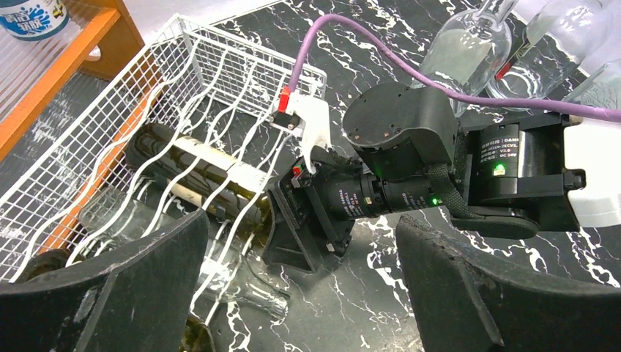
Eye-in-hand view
Prompt: If a person has spotted the blue bottle at (33,18), is looking rightward in the picture the right advice for finding the labelled dark bottle at (195,187)?
Response: yes

Prompt: If the blue bottle at (33,18) were mistakenly moved to exactly where the labelled dark bottle at (195,187) is, would it shift to the left or right?
Response: right

